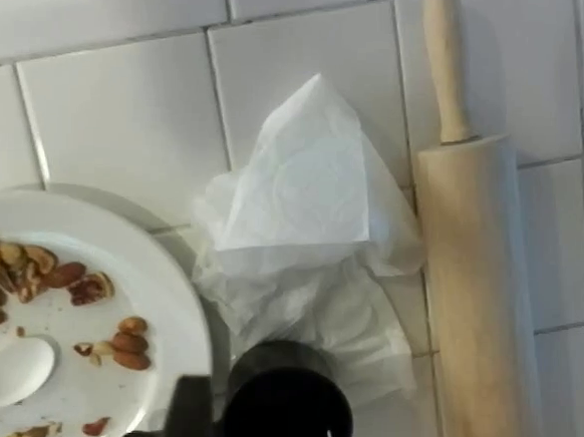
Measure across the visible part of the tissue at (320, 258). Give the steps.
Physical size: about 13.4 cm
Opposite edges: (222, 316), (410, 206)
Size in the image = sqrt((410 - 222)^2 + (316 - 206)^2) = 218 px
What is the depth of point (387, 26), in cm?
43.4
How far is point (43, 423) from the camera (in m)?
0.47
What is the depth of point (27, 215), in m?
0.42
